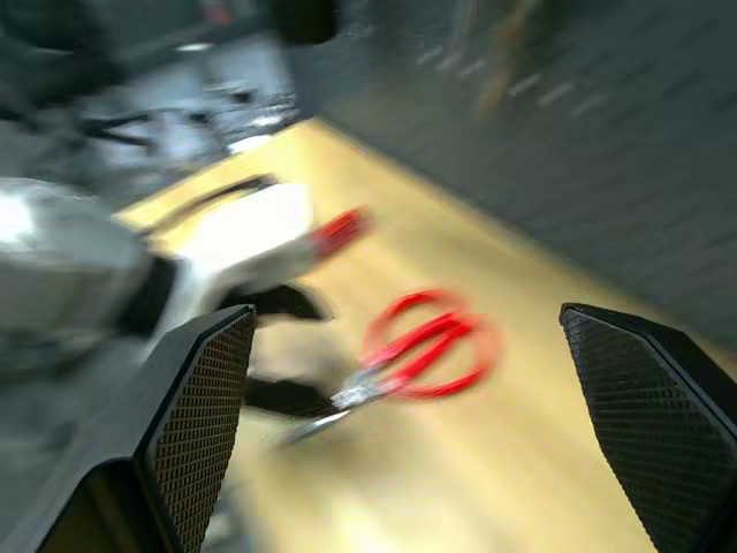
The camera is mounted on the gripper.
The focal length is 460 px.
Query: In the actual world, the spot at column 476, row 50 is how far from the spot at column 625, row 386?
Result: Straight-line distance, the spot at column 476, row 50 to the spot at column 625, row 386: 27.1 centimeters.
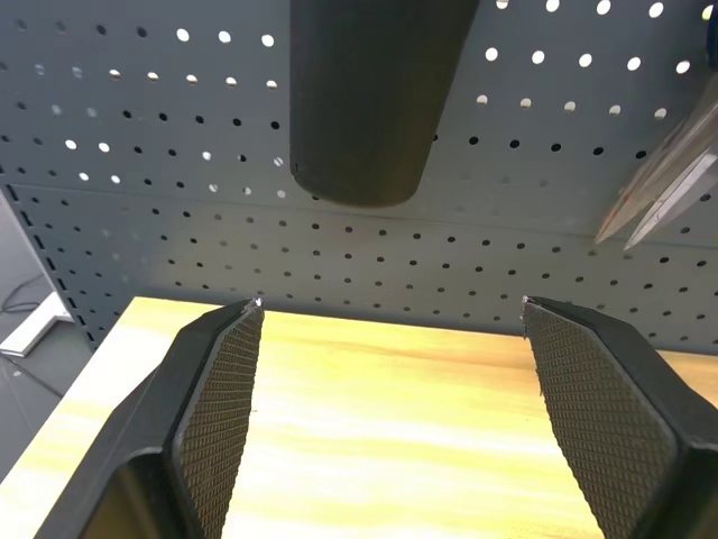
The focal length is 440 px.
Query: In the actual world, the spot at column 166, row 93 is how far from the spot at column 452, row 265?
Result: Straight-line distance, the spot at column 166, row 93 to the spot at column 452, row 265: 21.2 centimeters.
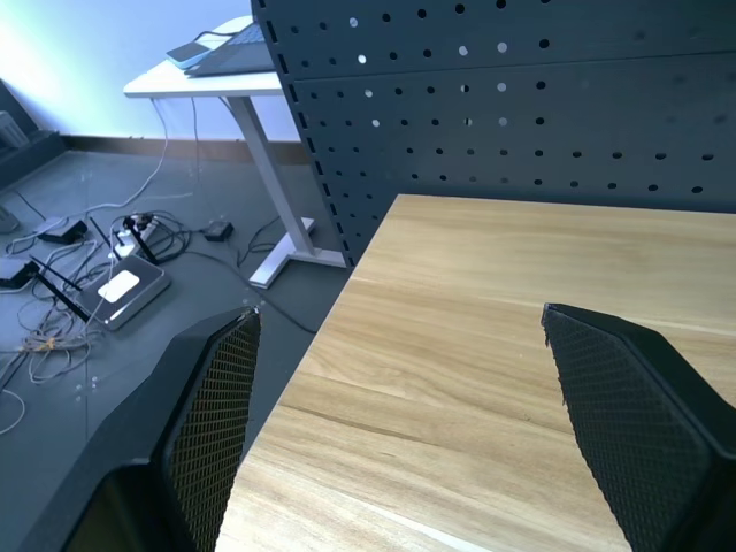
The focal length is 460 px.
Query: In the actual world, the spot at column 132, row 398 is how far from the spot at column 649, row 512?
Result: Straight-line distance, the spot at column 132, row 398 to the spot at column 649, row 512: 7.9 centimeters.
